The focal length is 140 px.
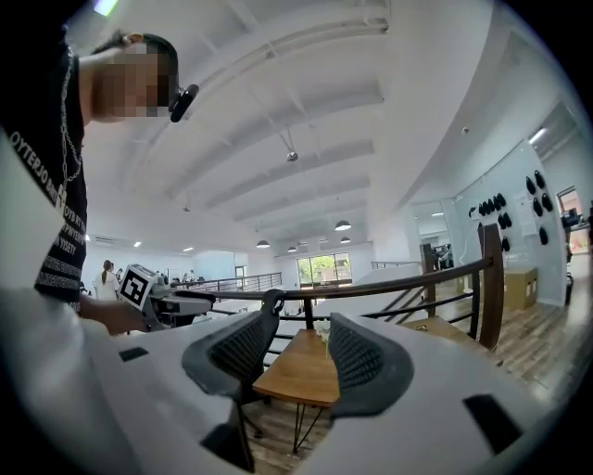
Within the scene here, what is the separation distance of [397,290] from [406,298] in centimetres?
153.0

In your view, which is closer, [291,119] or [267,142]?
[291,119]

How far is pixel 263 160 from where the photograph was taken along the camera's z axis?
9.716 ft

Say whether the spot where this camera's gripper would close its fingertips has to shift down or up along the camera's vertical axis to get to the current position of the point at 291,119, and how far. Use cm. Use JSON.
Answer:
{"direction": "up", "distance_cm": 212.3}

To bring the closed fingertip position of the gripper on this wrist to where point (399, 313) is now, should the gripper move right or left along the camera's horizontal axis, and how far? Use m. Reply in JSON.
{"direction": "right", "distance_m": 0.744}

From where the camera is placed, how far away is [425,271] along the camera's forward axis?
5.686 ft

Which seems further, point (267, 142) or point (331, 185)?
point (331, 185)

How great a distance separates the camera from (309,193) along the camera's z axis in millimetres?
4568

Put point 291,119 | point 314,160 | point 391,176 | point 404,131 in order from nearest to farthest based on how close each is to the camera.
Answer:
point 404,131, point 291,119, point 391,176, point 314,160

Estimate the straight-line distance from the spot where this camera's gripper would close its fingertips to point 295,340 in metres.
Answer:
0.888

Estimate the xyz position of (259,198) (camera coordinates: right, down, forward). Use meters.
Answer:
(-1.240, -1.456, 4.573)

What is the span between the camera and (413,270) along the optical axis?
1.904 m

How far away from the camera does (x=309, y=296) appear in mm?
1026

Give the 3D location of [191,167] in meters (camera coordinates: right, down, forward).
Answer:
(-2.422, -1.717, 2.567)

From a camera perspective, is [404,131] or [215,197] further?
[215,197]

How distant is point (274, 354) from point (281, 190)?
4154mm

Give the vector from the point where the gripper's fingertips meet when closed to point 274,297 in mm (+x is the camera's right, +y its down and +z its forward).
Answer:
(-139, 322, 799)

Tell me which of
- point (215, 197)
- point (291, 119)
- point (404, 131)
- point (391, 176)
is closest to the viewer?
point (404, 131)

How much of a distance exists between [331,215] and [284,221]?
76.88 inches

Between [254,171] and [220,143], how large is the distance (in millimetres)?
1181

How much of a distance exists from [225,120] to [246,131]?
0.424 meters

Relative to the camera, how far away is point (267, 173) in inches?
136.78

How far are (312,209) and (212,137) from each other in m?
4.081

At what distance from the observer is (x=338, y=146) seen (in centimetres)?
275.9

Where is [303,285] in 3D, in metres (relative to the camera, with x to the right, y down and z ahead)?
(0.330, 2.021, 6.348)

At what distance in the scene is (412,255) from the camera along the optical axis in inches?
103.30

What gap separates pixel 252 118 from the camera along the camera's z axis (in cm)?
183.9
